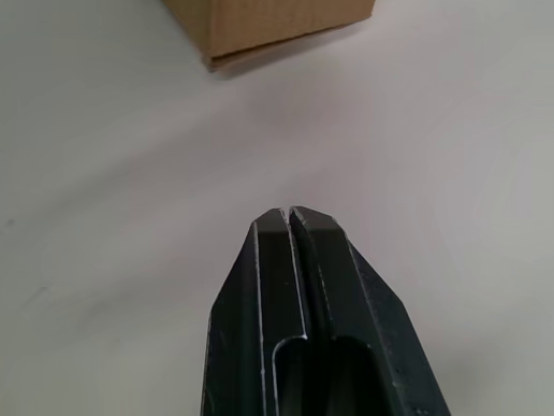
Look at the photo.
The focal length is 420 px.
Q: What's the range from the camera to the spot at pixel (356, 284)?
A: Looks like 6.8 centimetres.
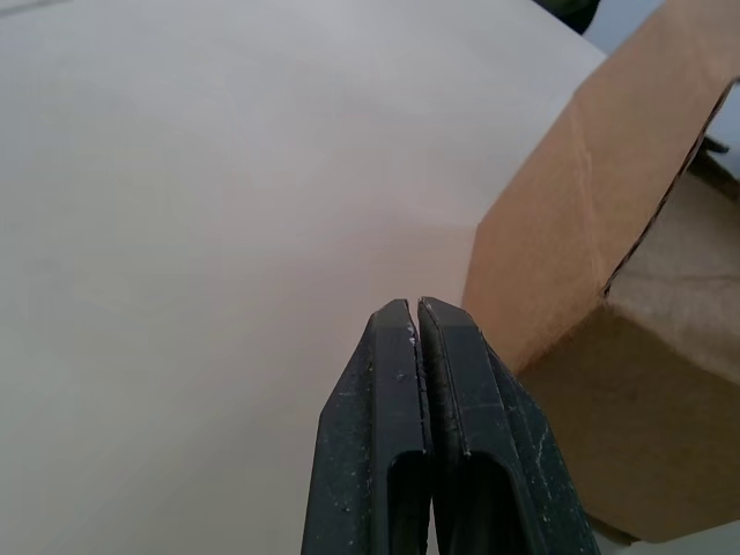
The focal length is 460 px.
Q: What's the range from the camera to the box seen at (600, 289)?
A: Looks like 7.6 centimetres.
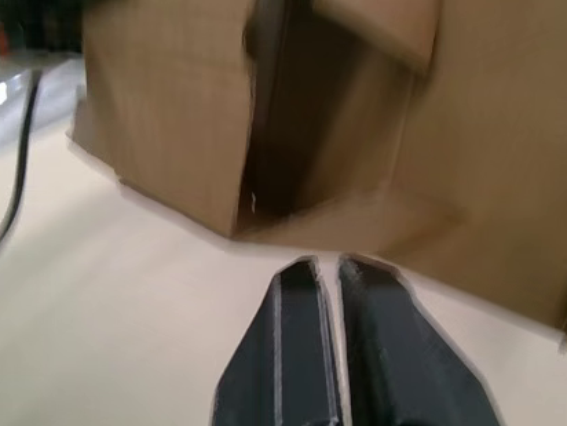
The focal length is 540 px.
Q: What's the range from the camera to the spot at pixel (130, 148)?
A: Looks like 15.2 centimetres.
